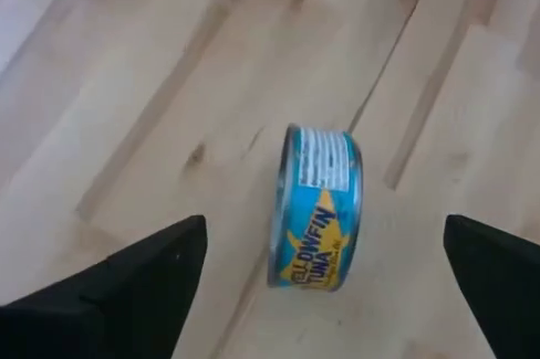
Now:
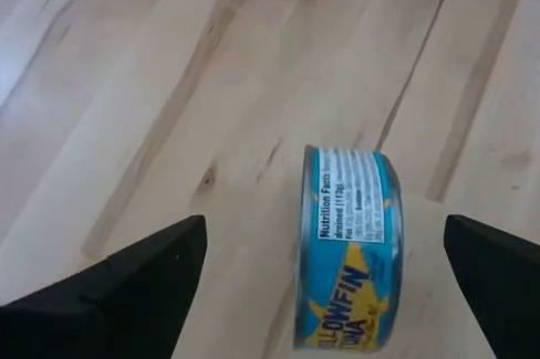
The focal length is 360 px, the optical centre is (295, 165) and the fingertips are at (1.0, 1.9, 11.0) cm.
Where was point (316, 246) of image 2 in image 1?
[296, 192]
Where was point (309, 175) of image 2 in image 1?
[292, 143]
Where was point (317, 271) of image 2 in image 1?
[295, 211]
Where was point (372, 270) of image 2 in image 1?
[338, 211]
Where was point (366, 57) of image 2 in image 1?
[341, 63]
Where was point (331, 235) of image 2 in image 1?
[308, 183]
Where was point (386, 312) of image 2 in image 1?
[347, 247]
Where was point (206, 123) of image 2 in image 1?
[197, 107]
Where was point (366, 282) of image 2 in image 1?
[333, 220]
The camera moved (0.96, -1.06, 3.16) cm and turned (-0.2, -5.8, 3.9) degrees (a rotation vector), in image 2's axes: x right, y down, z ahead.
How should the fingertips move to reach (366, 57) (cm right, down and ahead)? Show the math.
Match in image 1: (341, 63)
Lens distortion: small
Without the rotation = (341, 63) rotated by (0.2, 5.8, -3.9) degrees = (371, 56)
Parallax in x = 371 - 366 = 5 px, too small to triangulate
Depth: about 22.6 cm
Right of the camera = (x - centre x) * depth / focal length = (366 - 295) * 22.6 / 360 = 4.5 cm
Down from the camera = (y - centre y) * depth / focal length = (57 - 165) * 22.6 / 360 = -6.8 cm
From the fingertips = (right, down, depth) - fingertips = (4.5, -6.8, 22.6) - (1.0, 1.9, 11.0) = (3.5, -8.7, 11.6) cm
Between the fingers? no
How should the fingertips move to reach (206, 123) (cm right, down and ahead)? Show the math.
Match in image 1: (197, 107)
Lens distortion: small
Without the rotation = (197, 107) rotated by (0.2, 5.8, -3.9) degrees = (232, 112)
Parallax in x = 232 - 206 = 26 px
Pixels from centre = 232 - 295 = -63 px
Depth = (focal length * move right - pixels from centre * move ahead) / parallax = (360 * 0.96 - (-63) * 3.16) / 26 = (345.6 - (-199.08)) / 26 = 544.68 / 26 = 20.9 cm
Right of the camera = (x - centre x) * depth / focal length = (206 - 295) * 20.9 / 360 = -5.2 cm
Down from the camera = (y - centre y) * depth / focal length = (123 - 165) * 20.9 / 360 = -2.4 cm
From the fingertips = (right, down, depth) - fingertips = (-5.2, -2.4, 20.9) - (1.0, 1.9, 11.0) = (-6.2, -4.3, 9.9) cm
Between the fingers? no
